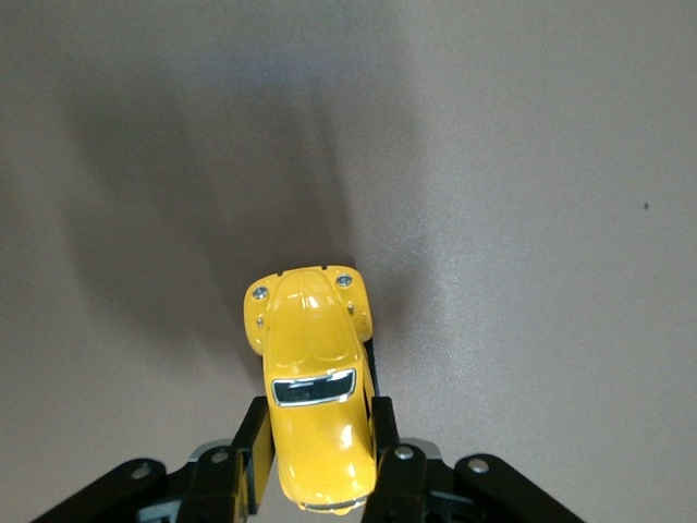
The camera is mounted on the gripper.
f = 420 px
From the lens, pixel (676,40) is about 15.0 cm away.
The yellow beetle car at (314,382) and pixel (17,25) are 15.8 cm apart.
The z-distance from the camera to the yellow beetle car at (314,382) is 13.5 cm.
From the lens, pixel (312,128) is about 15.3 cm away.
From the lens, pixel (512,479) is about 10.2 cm away.
